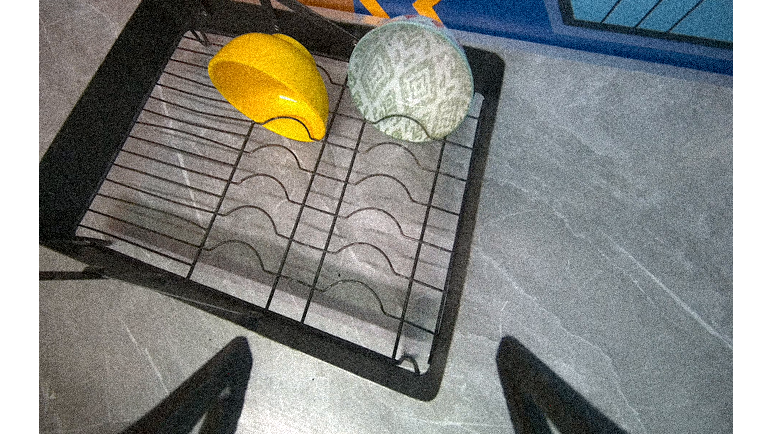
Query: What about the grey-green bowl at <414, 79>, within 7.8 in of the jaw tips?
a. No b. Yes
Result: a
